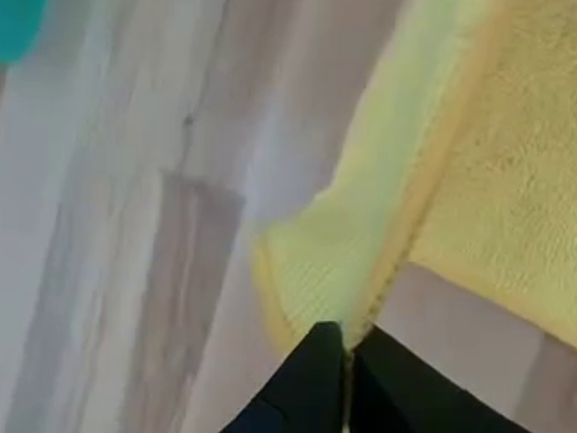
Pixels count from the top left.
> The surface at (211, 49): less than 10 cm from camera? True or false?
false
